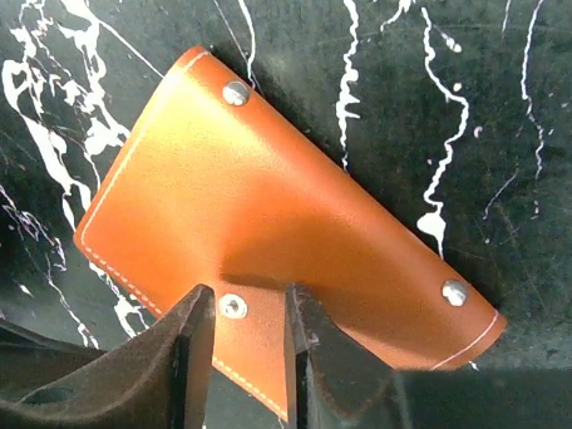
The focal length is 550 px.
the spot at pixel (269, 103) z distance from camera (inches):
6
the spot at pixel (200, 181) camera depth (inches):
6
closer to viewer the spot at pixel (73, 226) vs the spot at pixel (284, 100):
spot at pixel (284, 100)
